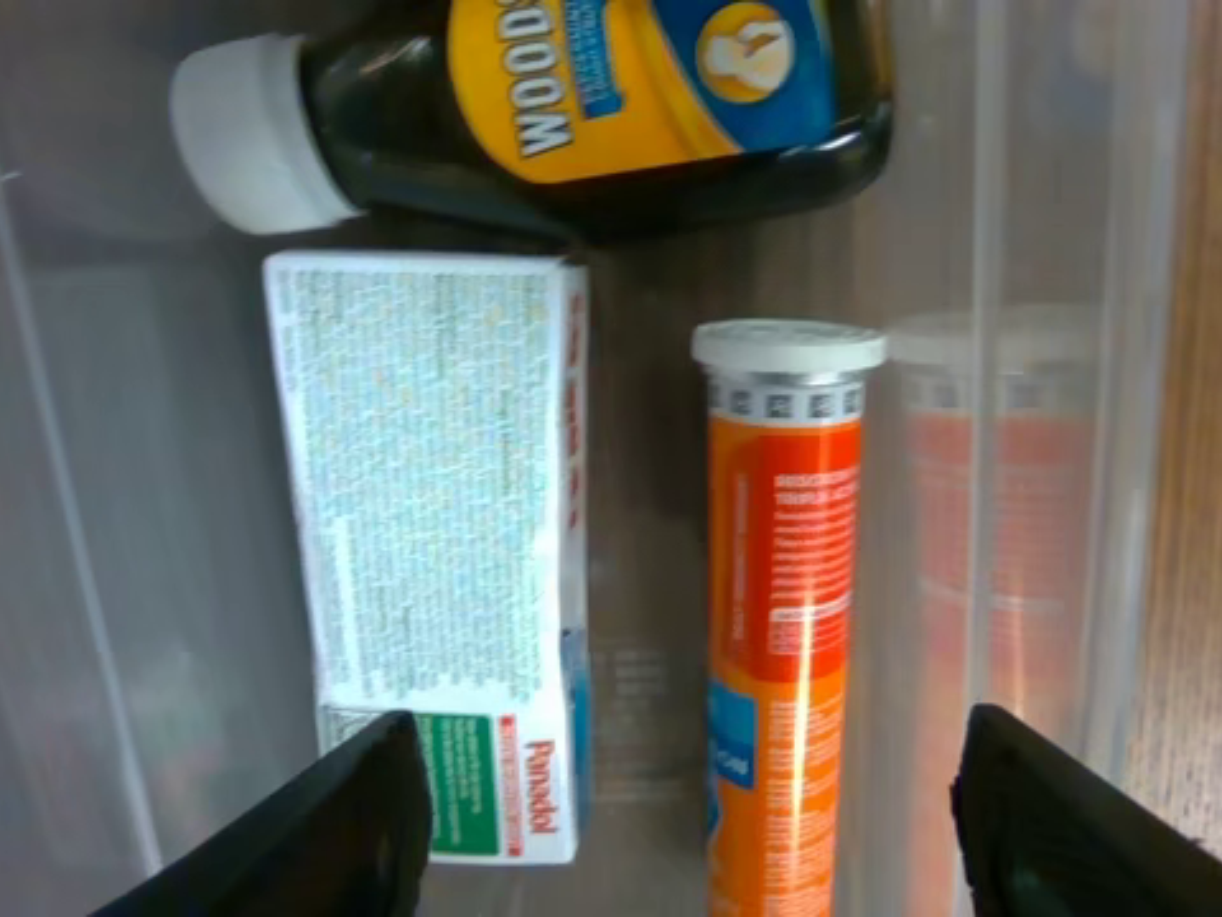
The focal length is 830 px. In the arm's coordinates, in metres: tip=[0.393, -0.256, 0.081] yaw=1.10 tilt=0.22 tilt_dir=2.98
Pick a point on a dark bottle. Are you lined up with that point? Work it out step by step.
Dark bottle: pixel (576, 118)
Where the gripper would land: (719, 563)
Offset right in the picture ≈ -0.023 m
Offset up in the picture ≈ 0.076 m
Picture right, in the arm's axes = (cos(yaw), sin(yaw)) = (cos(1.10), sin(1.10)) = (0.454, 0.891)
Picture up, in the arm's axes = (-sin(yaw), cos(yaw)) = (-0.891, 0.454)
Move = offset right × picture right + offset up × picture up = -0.023 × (0.454, 0.891) + 0.076 × (-0.891, 0.454) = (-0.078, 0.014) m
Target = tip + move = (0.393, -0.256) + (-0.078, 0.014) = (0.315, -0.242) m
Length of the move = √((-0.078)² + 0.014²) = 0.079 m
Lined up (within 0.02 m)? 0.079 ≥ 0.02, so no
